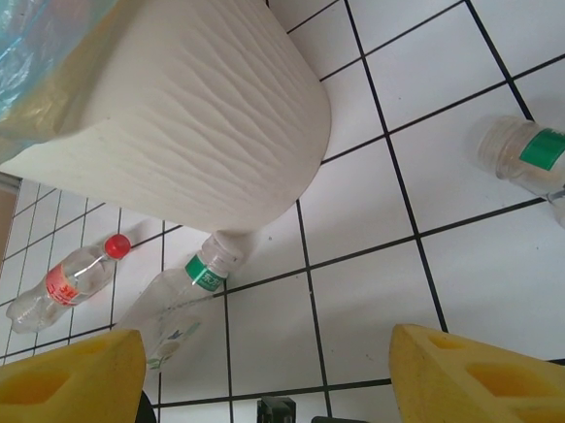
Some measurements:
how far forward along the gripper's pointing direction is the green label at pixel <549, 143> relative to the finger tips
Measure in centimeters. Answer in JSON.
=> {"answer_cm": 15.2}
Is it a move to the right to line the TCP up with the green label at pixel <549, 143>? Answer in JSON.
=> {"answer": true}
